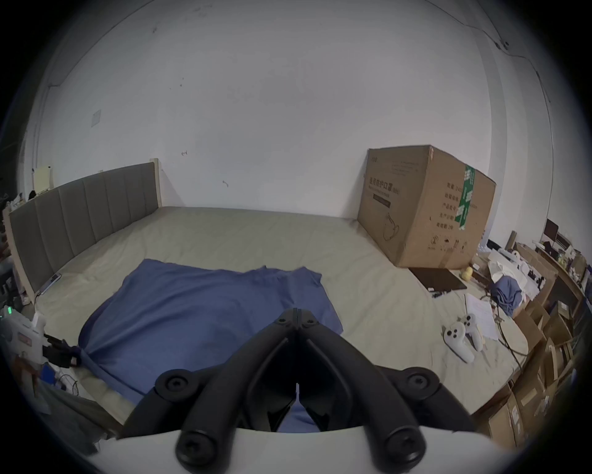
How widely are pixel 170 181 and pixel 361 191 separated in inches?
55.69

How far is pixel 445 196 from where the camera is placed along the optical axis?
19.87 inches

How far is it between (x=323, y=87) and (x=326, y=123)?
0.26 m

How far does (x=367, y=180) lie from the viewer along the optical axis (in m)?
1.03

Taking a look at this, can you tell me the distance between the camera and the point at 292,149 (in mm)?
1014

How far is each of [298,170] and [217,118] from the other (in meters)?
0.66

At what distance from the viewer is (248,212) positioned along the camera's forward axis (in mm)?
1081

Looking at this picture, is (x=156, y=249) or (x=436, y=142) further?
(x=436, y=142)

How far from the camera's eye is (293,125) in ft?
3.11

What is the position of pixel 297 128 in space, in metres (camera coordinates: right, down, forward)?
(0.010, -0.676, 0.958)

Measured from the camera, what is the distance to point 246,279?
492 mm

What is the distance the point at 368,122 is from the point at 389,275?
0.96 metres

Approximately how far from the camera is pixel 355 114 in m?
0.90

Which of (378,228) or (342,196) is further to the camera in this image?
(342,196)

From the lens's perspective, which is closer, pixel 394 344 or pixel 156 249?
pixel 394 344

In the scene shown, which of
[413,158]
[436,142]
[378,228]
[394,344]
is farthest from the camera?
[436,142]

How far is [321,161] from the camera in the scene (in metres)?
1.05

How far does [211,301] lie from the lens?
1.289ft

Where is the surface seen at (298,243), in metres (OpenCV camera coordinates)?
(0.011, 0.026, 0.745)

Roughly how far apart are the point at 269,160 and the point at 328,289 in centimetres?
88.9

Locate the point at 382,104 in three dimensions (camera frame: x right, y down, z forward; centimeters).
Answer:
(57.5, -88.6, 85.4)

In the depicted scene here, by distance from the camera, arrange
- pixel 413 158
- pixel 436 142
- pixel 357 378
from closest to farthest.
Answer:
pixel 357 378 < pixel 413 158 < pixel 436 142

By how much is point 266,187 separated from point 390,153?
0.78 metres
